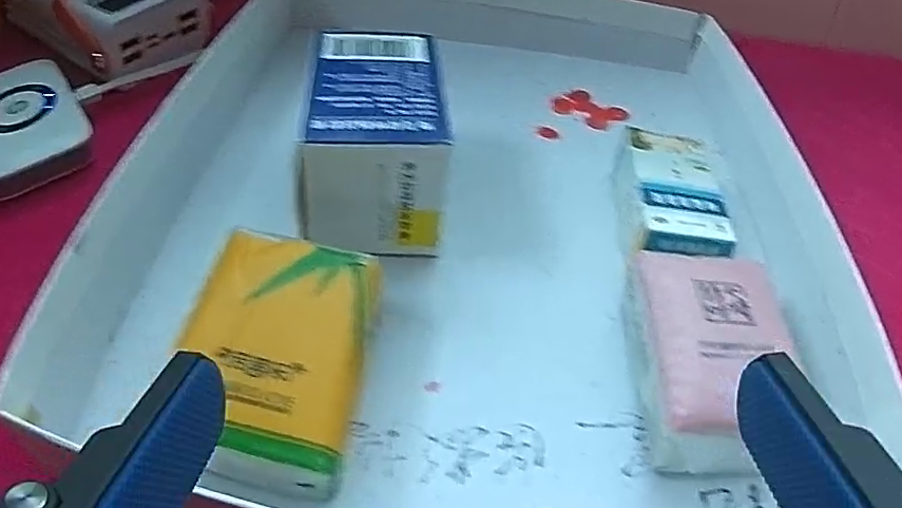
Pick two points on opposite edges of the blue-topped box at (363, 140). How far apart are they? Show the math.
Actual span ≈ 4.8 cm
Edge pixels: (302, 133), (450, 151)
Span in the image = √((450 - 302)² + (151 - 133)²) = 149 px
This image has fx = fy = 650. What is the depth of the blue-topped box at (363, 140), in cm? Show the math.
Depth = focal length × actual span / span in the image = 650 × 4.8 / 149 = 20.9 cm
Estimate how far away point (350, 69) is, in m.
0.236
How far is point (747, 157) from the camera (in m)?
0.294
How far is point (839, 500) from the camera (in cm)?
7.0
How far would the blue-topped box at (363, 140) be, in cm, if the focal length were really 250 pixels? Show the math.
Depth = focal length × actual span / span in the image = 250 × 4.8 / 149 = 8.1 cm
